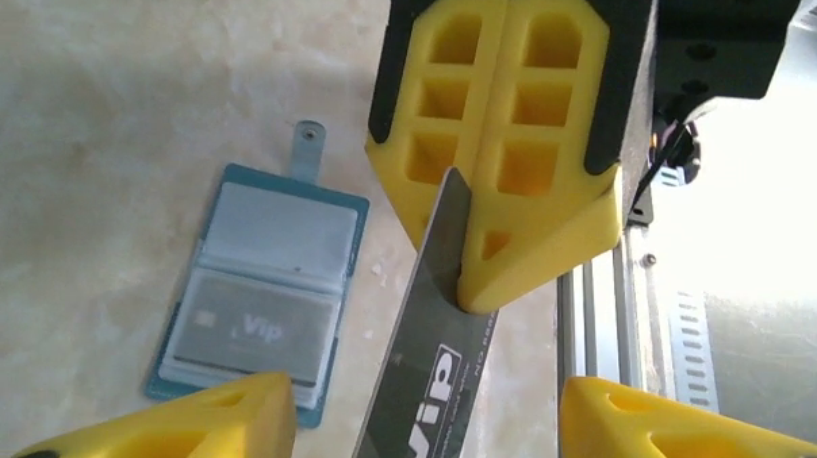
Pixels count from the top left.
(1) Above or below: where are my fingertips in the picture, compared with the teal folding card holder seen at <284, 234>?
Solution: below
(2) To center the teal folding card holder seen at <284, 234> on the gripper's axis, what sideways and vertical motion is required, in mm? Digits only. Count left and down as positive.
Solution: +97, +103
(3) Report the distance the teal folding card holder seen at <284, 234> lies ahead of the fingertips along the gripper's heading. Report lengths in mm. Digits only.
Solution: 248
